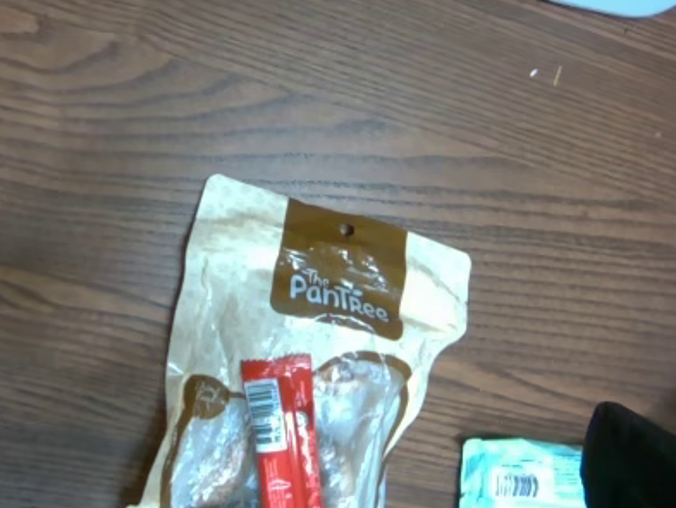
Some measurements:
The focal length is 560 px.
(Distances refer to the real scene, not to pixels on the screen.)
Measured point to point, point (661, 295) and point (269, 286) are 10.2 inches apart.
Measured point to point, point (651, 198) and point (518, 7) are 5.8 inches apart.
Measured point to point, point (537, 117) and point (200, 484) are 10.9 inches apart.
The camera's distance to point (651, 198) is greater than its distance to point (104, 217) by 4.2 inches.
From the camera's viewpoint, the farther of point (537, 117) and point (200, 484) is point (537, 117).
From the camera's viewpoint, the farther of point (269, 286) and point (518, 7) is point (518, 7).
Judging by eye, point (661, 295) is 14.7 inches from the camera.
